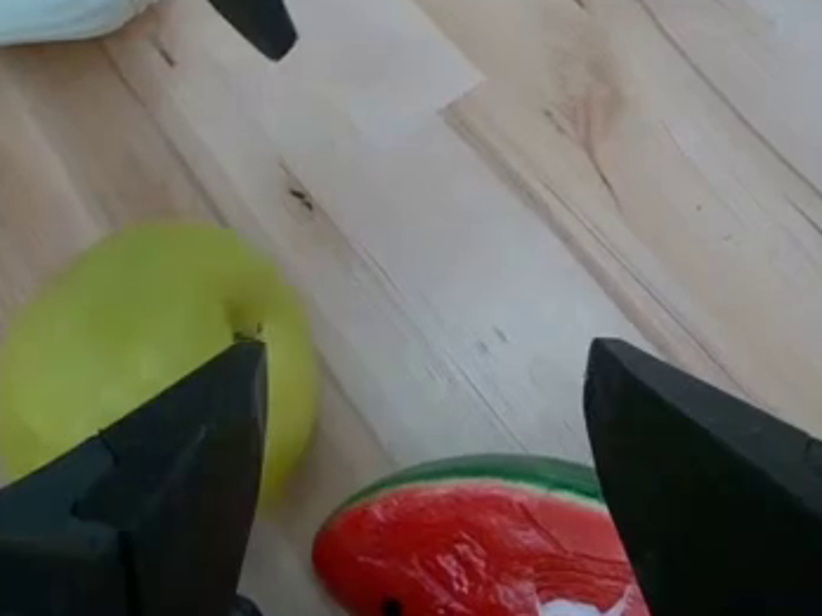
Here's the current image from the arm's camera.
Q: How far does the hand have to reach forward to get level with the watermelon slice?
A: The watermelon slice is 0.040 m ahead.
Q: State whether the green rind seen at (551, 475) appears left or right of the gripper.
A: Right, as far as I can tell.
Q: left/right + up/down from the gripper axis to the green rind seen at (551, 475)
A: The gripper should go 0.031 m right and 0.052 m down.
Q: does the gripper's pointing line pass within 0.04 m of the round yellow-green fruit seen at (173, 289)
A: no
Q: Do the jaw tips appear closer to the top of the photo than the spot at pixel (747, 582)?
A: Yes.
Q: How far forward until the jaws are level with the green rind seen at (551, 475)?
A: About 0.045 m along the axis.
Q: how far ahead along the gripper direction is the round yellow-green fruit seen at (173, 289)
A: About 0.057 m, forward only.
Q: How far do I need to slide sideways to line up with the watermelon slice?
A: Close to 0.013 m right.
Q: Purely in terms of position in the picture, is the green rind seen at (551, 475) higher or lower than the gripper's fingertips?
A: The green rind seen at (551, 475) is lower in the picture.
